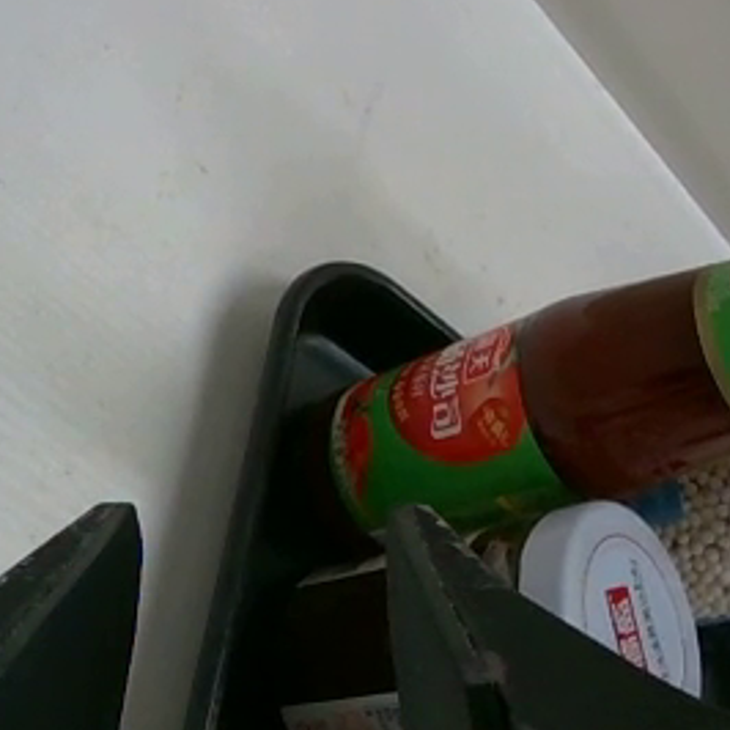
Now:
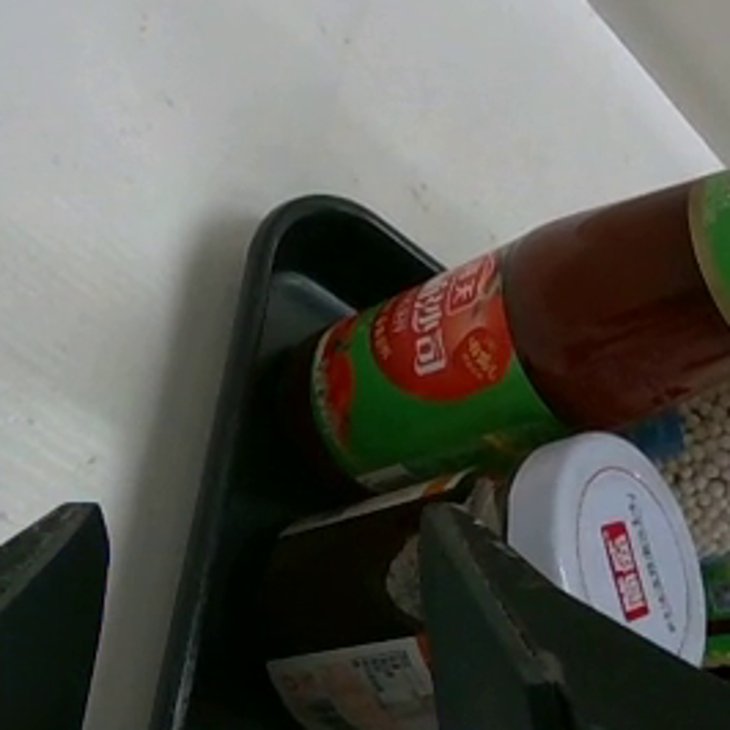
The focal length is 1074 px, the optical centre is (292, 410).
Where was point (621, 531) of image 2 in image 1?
[624, 595]
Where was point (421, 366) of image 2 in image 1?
[437, 430]
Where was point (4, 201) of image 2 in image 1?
[49, 262]
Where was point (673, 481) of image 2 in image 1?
[672, 546]
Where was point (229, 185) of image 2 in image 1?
[255, 248]
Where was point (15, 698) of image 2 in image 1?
on the gripper
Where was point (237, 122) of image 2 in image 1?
[264, 188]
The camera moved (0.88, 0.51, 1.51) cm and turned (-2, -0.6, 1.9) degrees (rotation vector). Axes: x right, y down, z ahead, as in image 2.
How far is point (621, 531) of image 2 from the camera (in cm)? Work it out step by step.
Match in image 1: (624, 595)
Lens distortion: small
Corrected for the turn = (624, 595) rotated by (2, 0.6, -1.9) degrees = (640, 546)
Shift in x = 640 - 621 = 19 px
Pixels from centre = 640 - 292 = 348 px
Depth = (focal length × move right - pixels from centre × move ahead) / shift = (1074 × 0.88 - 348 × 1.51) / 19 = (945.12 - 525.48) / 19 = 419.64 / 19 = 22.1 cm
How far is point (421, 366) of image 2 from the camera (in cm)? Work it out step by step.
Match in image 1: (437, 430)
Lens distortion: small
Corrected for the turn = (437, 430) rotated by (2, 0.6, -1.9) degrees = (448, 388)
Shift in x = 448 - 421 = 27 px
Pixels from centre = 448 - 292 = 156 px
Depth = (focal length × move right - pixels from centre × move ahead) / shift = (1074 × 0.88 - 156 × 1.51) / 27 = (945.12 - 235.56) / 27 = 709.56 / 27 = 26.3 cm
